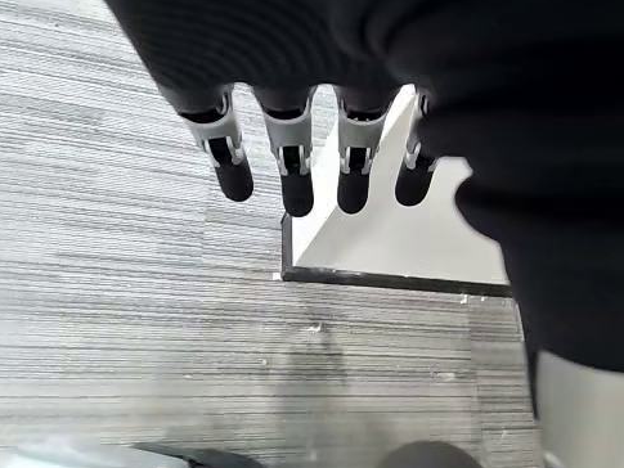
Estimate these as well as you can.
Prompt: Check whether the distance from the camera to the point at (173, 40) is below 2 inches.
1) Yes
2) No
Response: 2) No

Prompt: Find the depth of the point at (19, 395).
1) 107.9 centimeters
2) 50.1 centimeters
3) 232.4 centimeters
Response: 2) 50.1 centimeters

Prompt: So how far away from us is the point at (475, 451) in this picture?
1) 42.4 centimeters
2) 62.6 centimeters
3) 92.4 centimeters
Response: 2) 62.6 centimeters

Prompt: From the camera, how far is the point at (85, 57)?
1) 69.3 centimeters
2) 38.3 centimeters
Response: 1) 69.3 centimeters

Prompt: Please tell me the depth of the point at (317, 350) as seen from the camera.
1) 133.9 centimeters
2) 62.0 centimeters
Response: 2) 62.0 centimeters

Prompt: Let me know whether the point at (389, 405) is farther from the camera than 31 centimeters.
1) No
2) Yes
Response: 2) Yes

